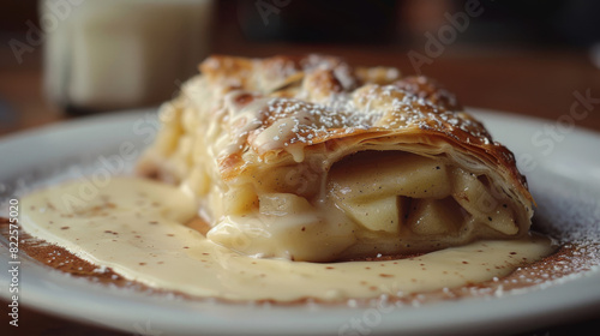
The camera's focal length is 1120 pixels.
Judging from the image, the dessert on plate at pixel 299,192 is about 155 millimetres long.
